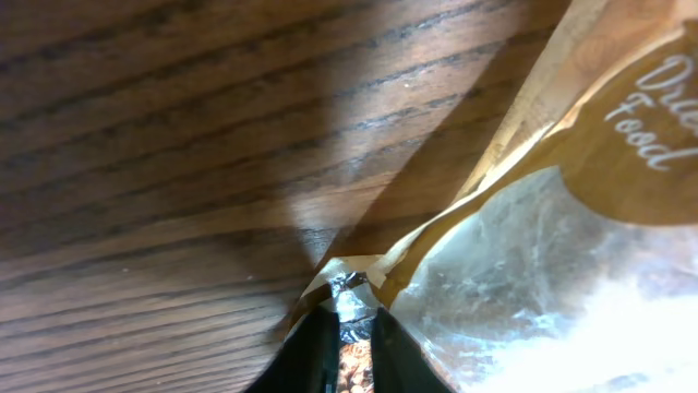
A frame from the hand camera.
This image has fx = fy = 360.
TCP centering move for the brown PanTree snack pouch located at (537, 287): 47 mm right / 13 mm up
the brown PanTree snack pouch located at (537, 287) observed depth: 88 mm
